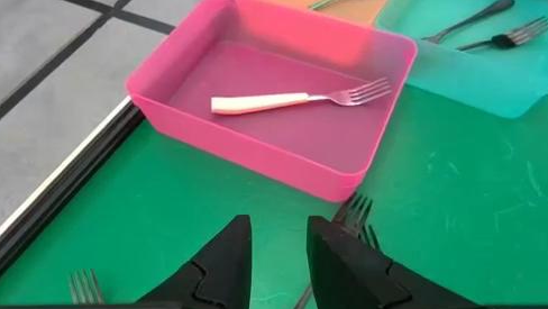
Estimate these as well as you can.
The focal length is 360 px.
The camera is separated from the pink bin at (247, 73) by 459 millimetres.
The camera is separated from the spot at (398, 241) by 336 millimetres.
The camera is separated from the spot at (414, 238) by 338 millimetres.
The camera is separated from the spot at (25, 78) by 1679 millimetres.
The camera is separated from the spot at (316, 147) by 395 millimetres.
